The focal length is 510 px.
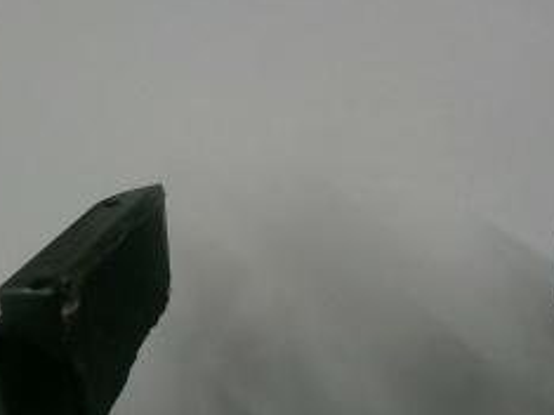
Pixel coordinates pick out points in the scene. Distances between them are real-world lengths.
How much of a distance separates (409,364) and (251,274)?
1.81 inches

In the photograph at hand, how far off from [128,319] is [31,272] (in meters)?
0.019

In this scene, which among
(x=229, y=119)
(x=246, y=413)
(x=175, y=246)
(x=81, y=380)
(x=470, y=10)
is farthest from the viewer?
(x=470, y=10)

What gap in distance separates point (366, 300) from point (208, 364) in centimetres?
4.2

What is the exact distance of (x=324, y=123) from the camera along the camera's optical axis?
0.171 m

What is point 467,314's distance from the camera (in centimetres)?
12.9

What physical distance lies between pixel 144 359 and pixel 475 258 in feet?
0.294

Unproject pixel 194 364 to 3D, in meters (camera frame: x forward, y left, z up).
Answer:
(0.124, 0.019, -0.037)

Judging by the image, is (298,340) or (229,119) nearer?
(298,340)

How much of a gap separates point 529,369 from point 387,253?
0.045m

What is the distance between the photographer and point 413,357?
0.403 feet

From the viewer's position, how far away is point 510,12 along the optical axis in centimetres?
20.9

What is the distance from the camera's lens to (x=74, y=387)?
0.069 meters

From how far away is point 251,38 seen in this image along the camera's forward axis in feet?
0.657

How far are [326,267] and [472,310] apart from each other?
3.9cm

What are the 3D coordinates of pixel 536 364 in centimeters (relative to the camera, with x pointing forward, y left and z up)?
(12.0, -6.3, -3.8)

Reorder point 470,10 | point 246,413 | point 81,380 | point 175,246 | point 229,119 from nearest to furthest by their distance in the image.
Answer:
point 81,380, point 246,413, point 175,246, point 229,119, point 470,10

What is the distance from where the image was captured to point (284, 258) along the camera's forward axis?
0.461 ft

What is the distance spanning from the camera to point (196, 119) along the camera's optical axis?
174mm

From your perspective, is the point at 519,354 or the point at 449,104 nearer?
the point at 519,354

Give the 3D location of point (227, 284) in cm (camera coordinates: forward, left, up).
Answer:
(13.7, 1.3, -2.0)

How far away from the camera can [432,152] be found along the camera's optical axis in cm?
16.2

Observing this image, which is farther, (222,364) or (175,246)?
(175,246)
